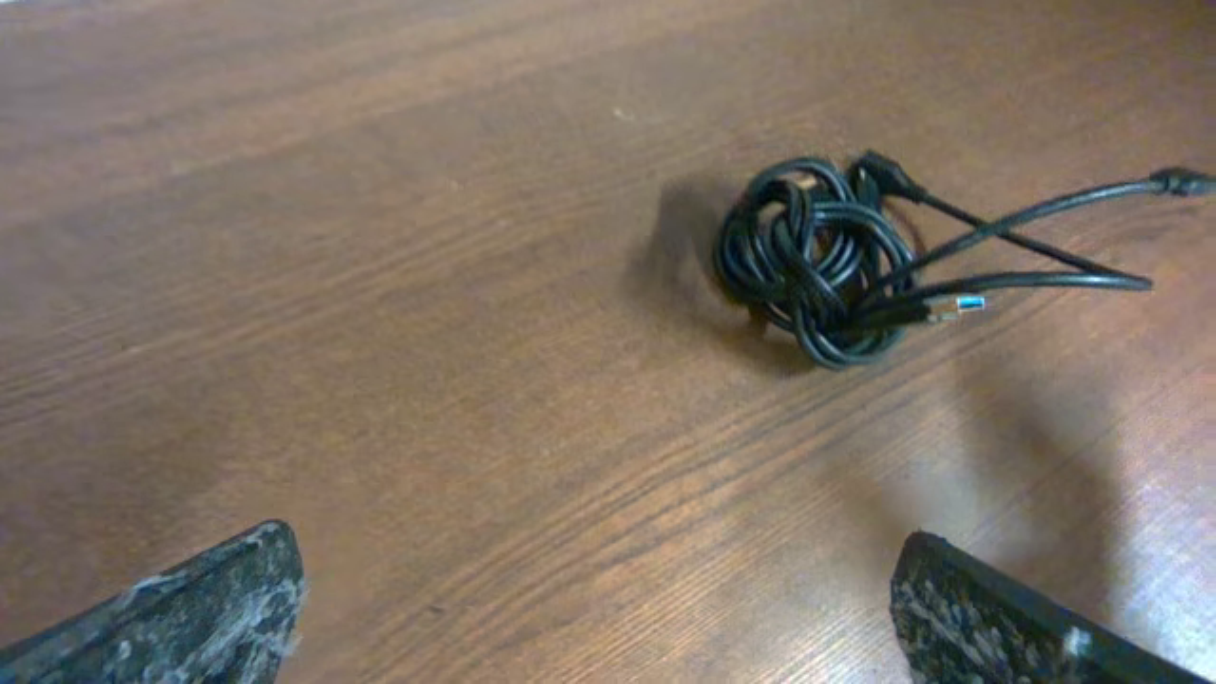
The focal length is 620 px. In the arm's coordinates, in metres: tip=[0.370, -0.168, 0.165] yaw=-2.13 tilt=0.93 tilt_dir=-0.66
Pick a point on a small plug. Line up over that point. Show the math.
Small plug: at (880, 168)
Going straight down, the gripper lands at: (548, 616)
Gap right in the image ≈ 0.183 m
Gap up in the image ≈ 0.243 m
Image right, in the arm's axes = (cos(yaw), sin(yaw)) = (cos(-2.13), sin(-2.13)) = (-0.531, -0.848)
Image up, in the arm's axes = (-sin(yaw), cos(yaw)) = (0.848, -0.531)
Move = gap right · image right + gap up · image up = 0.183 · (-0.531, -0.848) + 0.243 · (0.848, -0.531) = (0.109, -0.284) m
New position = tip + move = (0.370, -0.168) + (0.109, -0.284) = (0.479, -0.452) m
Length of the move = √(0.109² + (-0.284)²) = 0.304 m
Lined up before moving (within 0.02 m)? 0.304 ≥ 0.02, so no
